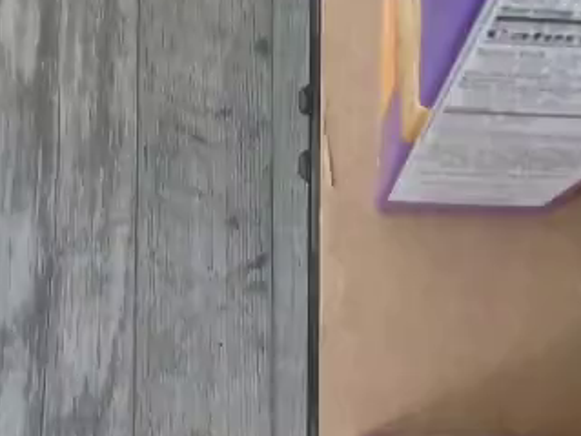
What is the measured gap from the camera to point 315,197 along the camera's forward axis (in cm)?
31.7

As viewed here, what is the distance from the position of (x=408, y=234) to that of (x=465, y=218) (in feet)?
0.055

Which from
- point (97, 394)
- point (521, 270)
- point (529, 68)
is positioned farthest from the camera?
point (97, 394)

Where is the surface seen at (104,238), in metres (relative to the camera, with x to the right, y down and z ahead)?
(-0.063, 0.007, 0.379)

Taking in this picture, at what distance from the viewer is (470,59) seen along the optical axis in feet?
0.498

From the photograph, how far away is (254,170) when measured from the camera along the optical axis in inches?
15.01

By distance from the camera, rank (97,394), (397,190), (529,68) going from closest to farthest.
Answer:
(529,68), (397,190), (97,394)

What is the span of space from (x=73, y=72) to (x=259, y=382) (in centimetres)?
12.4

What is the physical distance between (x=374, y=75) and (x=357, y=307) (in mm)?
66

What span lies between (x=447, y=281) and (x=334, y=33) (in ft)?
0.258

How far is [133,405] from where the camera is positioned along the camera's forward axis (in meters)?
0.371

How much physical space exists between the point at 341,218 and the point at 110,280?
103 millimetres

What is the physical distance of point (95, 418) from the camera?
37.1cm

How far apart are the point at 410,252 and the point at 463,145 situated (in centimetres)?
9.9

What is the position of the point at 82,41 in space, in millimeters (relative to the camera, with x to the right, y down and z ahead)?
(-72, -61, 388)

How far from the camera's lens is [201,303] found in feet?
1.232

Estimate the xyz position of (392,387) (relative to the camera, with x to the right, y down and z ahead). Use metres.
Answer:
(0.028, 0.047, 0.304)

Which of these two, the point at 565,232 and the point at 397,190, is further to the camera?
the point at 565,232

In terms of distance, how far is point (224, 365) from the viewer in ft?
1.223

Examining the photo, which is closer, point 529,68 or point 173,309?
point 529,68

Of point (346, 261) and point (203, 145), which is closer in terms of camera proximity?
point (346, 261)

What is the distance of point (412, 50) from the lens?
7.60 inches

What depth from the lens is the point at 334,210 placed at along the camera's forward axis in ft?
1.023
